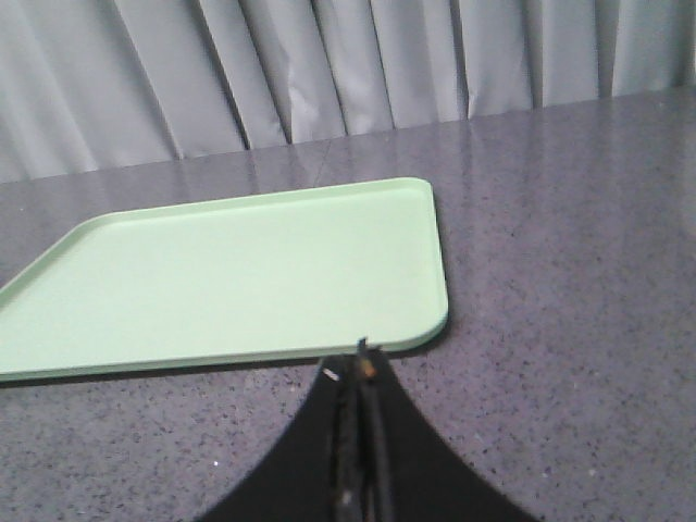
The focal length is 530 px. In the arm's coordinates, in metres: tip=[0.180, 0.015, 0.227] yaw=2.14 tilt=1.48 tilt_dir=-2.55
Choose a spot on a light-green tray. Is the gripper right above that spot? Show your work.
Light-green tray: pixel (298, 272)
Where the gripper would land: below the image
Error right in the image ≈ -0.067 m
Error up in the image ≈ 0.286 m
Image right, in the arm's axes = (cos(yaw), sin(yaw)) = (cos(2.14), sin(2.14)) = (-0.539, 0.842)
Image up, in the arm's axes = (-sin(yaw), cos(yaw)) = (-0.842, -0.539)
Move = error right × image right + error up × image up = -0.067 × (-0.539, 0.842) + 0.286 × (-0.842, -0.539) = (-0.205, -0.211) m
New position = tip + move = (0.180, 0.015) + (-0.205, -0.211) = (-0.025, -0.196) m
Length of the move = √((-0.205)² + (-0.211)²) = 0.294 m
Lined up (within 0.02 m)? 0.294 ≥ 0.02, so no
